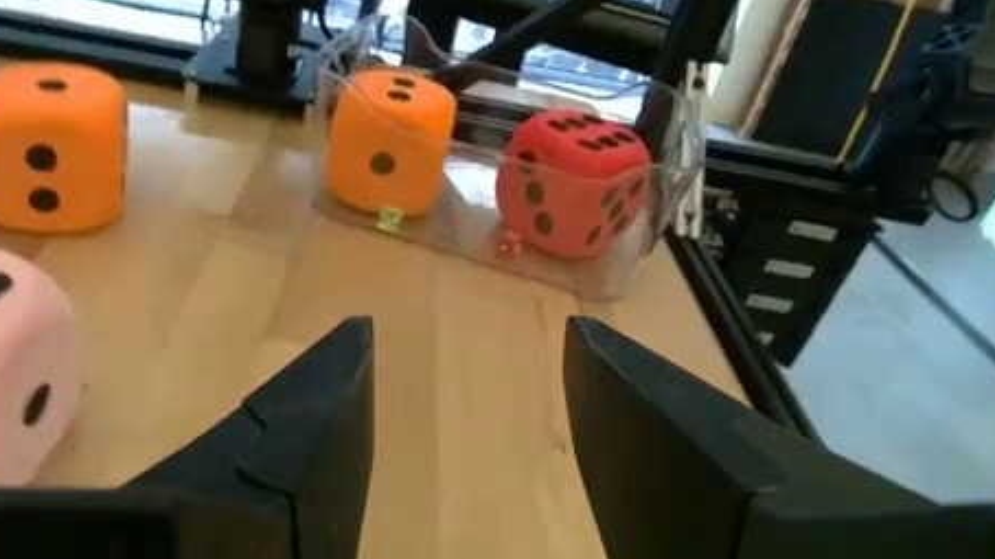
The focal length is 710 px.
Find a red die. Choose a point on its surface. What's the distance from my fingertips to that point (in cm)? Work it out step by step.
Where the fingertips would meet: pixel (462, 349), depth ≈ 11.0 cm
Red die: pixel (573, 174), depth ≈ 47.4 cm
Forward = object depth - fingertip depth = 47.4 - 11.0 = 36.4 cm
Right of the fingertips ≈ 10.8 cm
Down from the fingertips ≈ -5.3 cm
Total distance = √(forward² + right² + down²) = √(36.4² + 10.8² + (-5.3)²) = 38.3 cm
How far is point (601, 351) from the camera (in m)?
0.091
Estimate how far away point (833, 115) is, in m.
2.843
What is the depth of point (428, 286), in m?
0.462
